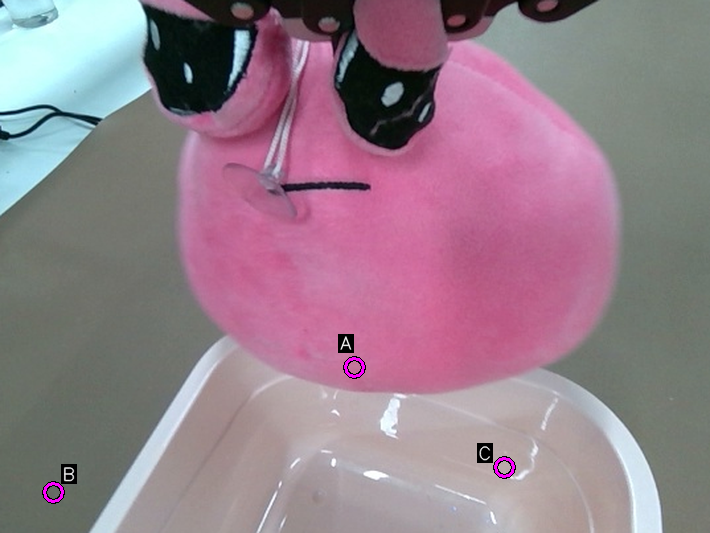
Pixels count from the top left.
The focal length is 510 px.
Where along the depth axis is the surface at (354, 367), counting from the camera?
about 21.5 centimetres
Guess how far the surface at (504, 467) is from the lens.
about 35.9 centimetres
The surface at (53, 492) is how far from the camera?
about 39.1 centimetres
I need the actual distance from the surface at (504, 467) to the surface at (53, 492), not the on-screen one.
about 33.9 centimetres
